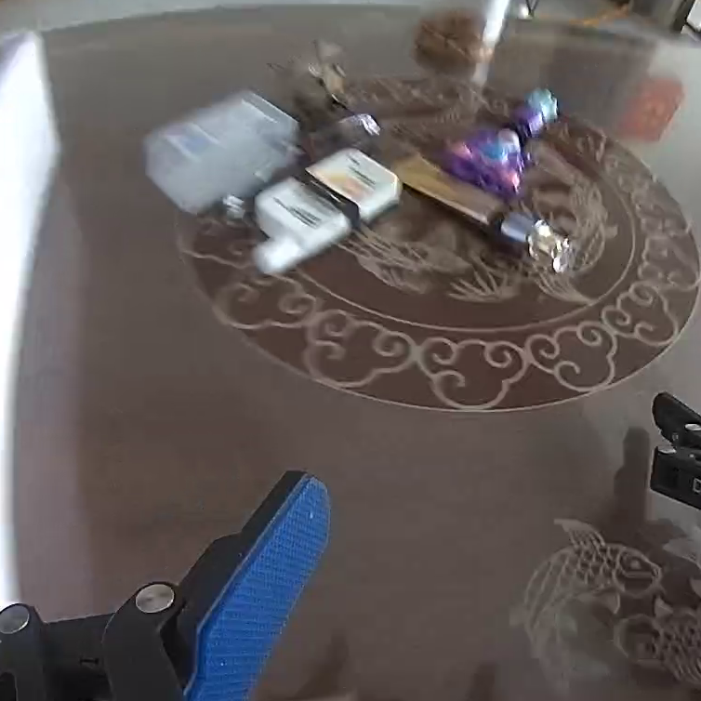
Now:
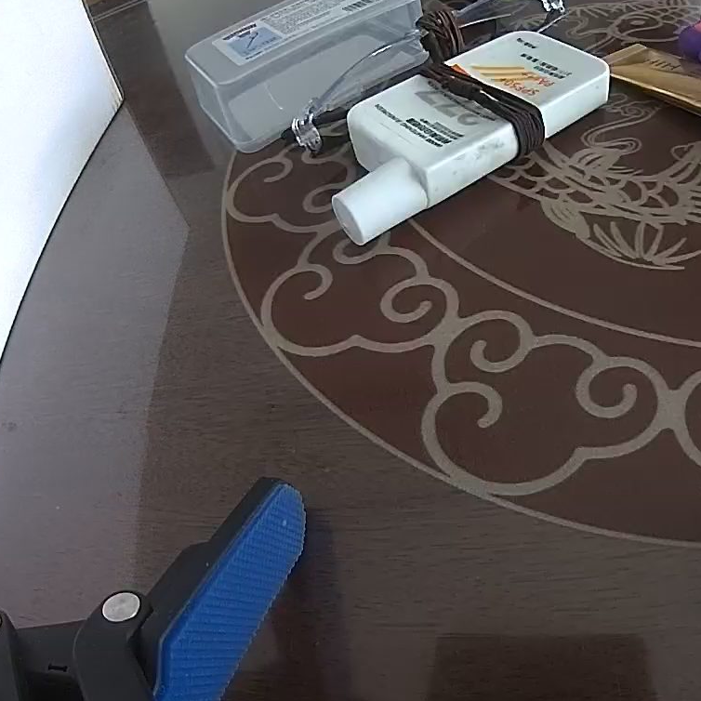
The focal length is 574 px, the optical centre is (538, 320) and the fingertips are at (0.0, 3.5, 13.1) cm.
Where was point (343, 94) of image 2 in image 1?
[251, 184]
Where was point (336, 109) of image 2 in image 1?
[246, 194]
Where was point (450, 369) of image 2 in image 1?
[315, 335]
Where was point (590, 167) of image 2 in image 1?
[384, 237]
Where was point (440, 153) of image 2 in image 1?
[309, 229]
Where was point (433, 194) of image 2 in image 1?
[306, 252]
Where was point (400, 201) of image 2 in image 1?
[289, 255]
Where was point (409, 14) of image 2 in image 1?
[289, 136]
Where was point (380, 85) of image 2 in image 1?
[271, 180]
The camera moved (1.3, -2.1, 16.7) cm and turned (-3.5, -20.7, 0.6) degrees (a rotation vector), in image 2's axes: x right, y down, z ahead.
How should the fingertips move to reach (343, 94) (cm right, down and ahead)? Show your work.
Same point in image 1: (251, 184)
Lens distortion: too large to triangulate
Depth ≈ 18.2 cm
Right of the camera ≈ -6.9 cm
Down from the camera ≈ -7.9 cm
From the fingertips = (right, down, depth) − fingertips = (-6.9, -7.9, 18.2) − (0.0, 3.5, 13.1) = (-6.9, -11.4, 5.1) cm
If I closed now, would that point be between the fingertips? no
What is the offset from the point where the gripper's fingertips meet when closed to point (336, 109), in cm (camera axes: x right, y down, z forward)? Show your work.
Same point in image 1: (246, 194)
Lens distortion: too large to triangulate
Depth ≈ 17.9 cm
Right of the camera ≈ -7.0 cm
Down from the camera ≈ -7.2 cm
From the fingertips = (right, down, depth) − fingertips = (-7.0, -7.2, 17.9) − (0.0, 3.5, 13.1) = (-7.0, -10.7, 4.8) cm
If I closed now, would that point be between the fingertips? no
